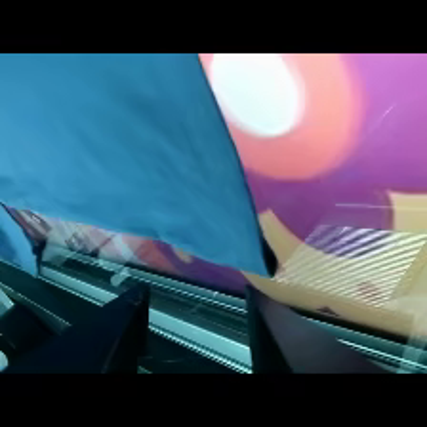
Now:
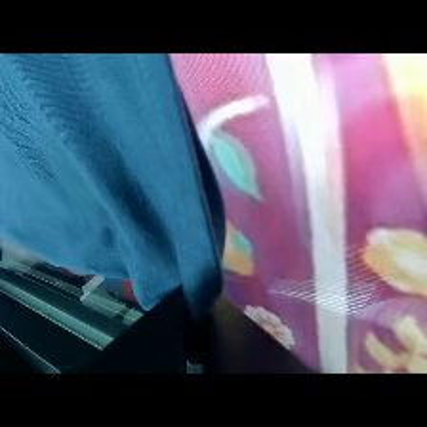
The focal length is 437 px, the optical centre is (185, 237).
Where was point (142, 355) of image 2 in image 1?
on the gripper
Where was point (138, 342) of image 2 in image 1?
on the gripper
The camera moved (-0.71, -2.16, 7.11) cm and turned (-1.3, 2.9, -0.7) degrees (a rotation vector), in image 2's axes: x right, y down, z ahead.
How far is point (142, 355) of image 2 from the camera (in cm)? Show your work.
Match in image 1: it moves with the camera, so can't triangulate
Depth by eye ≈ 10.6 cm
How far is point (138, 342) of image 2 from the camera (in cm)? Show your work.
Match in image 1: it moves with the camera, so can't triangulate
Depth by eye ≈ 11.3 cm
